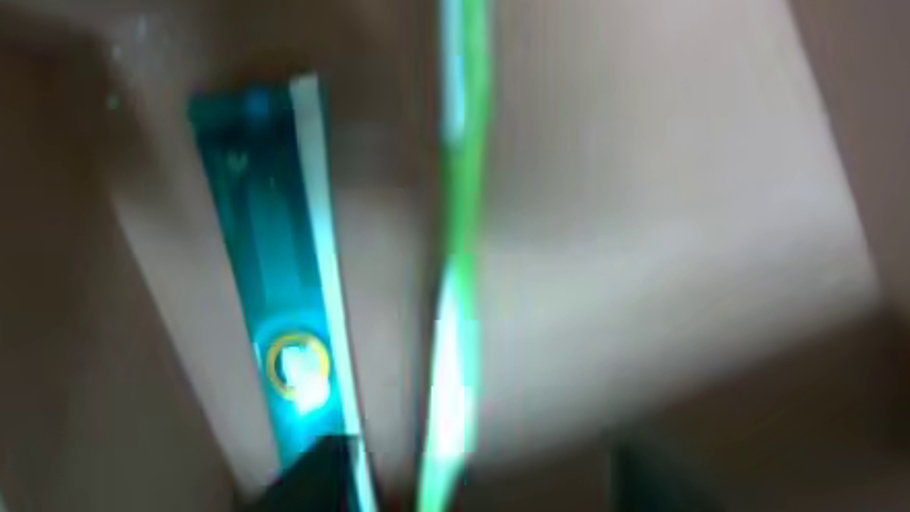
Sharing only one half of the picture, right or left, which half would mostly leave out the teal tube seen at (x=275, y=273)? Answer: Right
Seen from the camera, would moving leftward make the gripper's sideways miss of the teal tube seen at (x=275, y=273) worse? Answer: No
